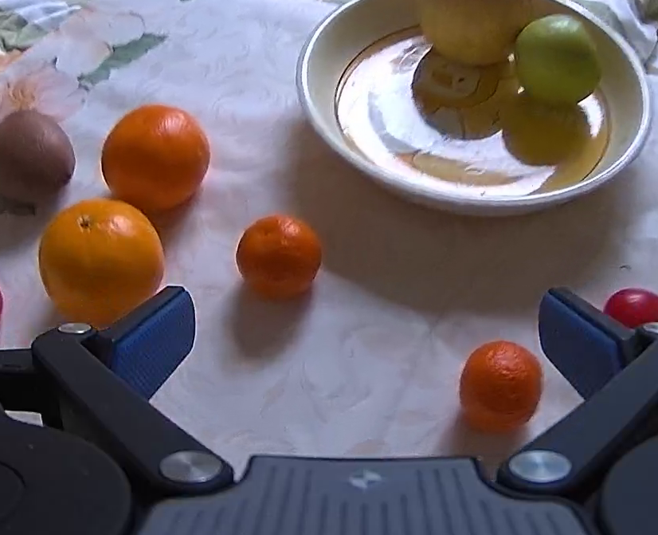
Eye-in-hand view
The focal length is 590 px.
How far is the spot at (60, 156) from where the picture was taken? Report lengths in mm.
Roughly 290 mm.
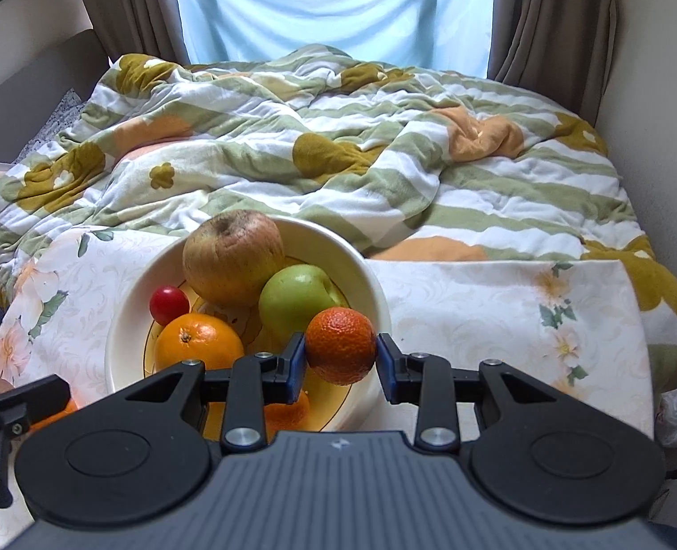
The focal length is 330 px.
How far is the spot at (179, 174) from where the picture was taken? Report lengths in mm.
Roughly 607 mm.
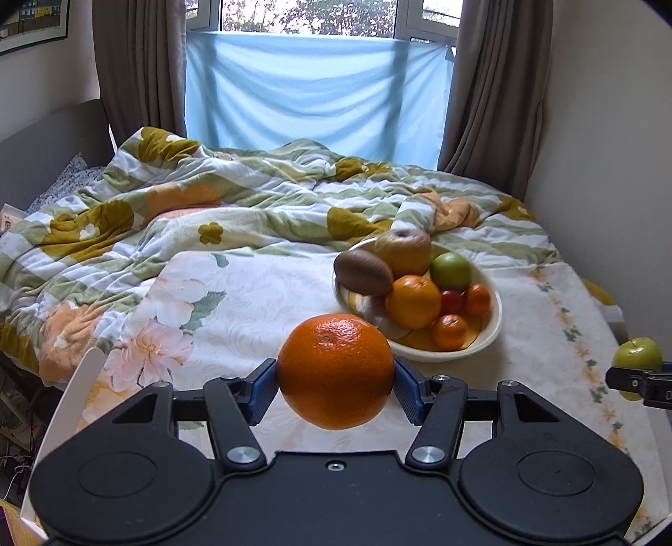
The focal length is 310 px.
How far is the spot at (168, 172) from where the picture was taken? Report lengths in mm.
Roughly 855 mm.
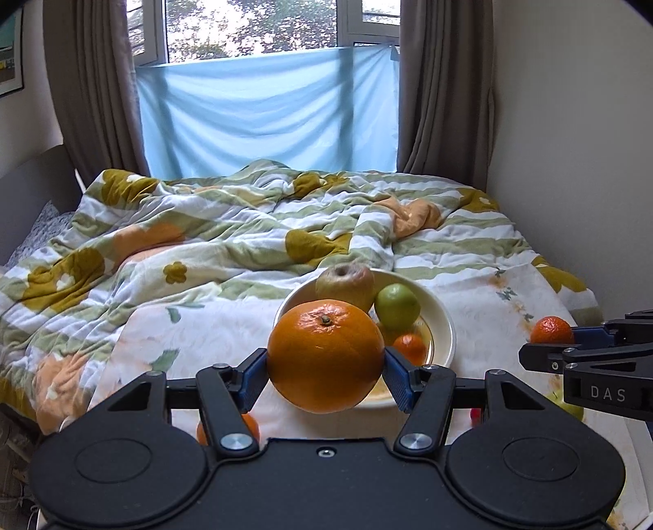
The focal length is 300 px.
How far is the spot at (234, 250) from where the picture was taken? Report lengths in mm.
Roughly 746 mm.
